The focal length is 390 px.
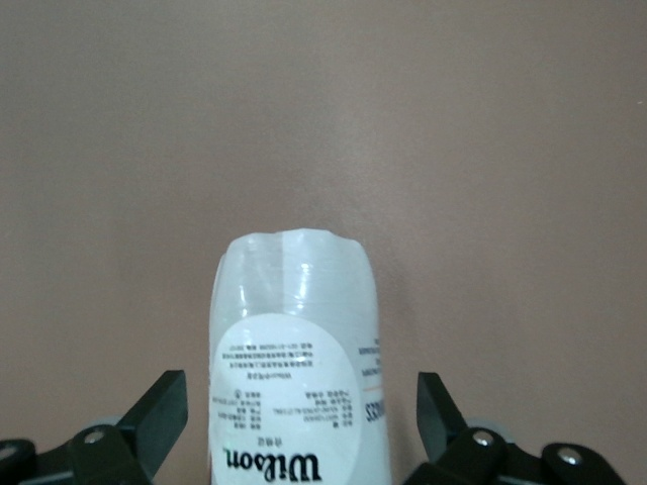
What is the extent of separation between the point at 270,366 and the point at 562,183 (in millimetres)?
195

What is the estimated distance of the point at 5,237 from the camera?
23.5cm

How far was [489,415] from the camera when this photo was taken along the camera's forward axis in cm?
19.7

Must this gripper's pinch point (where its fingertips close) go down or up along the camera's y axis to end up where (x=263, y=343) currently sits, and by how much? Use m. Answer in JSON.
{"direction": "up", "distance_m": 0.027}

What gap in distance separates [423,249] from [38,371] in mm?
223

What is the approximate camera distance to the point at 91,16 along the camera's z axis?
0.274 meters

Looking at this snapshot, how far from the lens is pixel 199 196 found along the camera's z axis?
23.6 centimetres

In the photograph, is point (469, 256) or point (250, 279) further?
point (469, 256)

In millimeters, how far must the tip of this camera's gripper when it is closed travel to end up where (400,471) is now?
74

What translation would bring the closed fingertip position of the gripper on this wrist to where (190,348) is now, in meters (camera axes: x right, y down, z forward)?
(-0.064, -0.007, 0.049)

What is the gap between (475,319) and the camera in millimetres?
209

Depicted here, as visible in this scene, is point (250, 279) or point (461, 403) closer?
point (250, 279)

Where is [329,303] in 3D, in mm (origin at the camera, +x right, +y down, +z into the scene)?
(1, 22, 150)

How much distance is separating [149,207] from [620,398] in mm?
277

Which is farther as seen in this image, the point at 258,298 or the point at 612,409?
the point at 612,409

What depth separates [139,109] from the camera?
0.831 feet

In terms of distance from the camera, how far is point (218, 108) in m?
0.251

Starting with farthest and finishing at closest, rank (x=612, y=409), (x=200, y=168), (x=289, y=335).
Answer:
(x=200, y=168) > (x=612, y=409) > (x=289, y=335)

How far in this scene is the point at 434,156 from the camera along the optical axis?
0.234 metres

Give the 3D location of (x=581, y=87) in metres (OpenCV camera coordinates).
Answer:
(0.158, -0.099, 0.240)

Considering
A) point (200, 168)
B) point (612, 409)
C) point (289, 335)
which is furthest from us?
point (200, 168)

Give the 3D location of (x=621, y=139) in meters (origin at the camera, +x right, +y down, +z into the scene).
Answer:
(0.175, -0.063, 0.230)

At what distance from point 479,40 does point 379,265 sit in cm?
16.3

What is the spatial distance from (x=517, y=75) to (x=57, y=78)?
0.303m

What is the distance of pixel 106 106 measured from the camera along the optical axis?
0.255m

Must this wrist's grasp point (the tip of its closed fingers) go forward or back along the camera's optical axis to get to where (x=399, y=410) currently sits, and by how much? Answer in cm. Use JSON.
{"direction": "forward", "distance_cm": 3.6}

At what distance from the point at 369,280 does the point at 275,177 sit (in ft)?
0.326
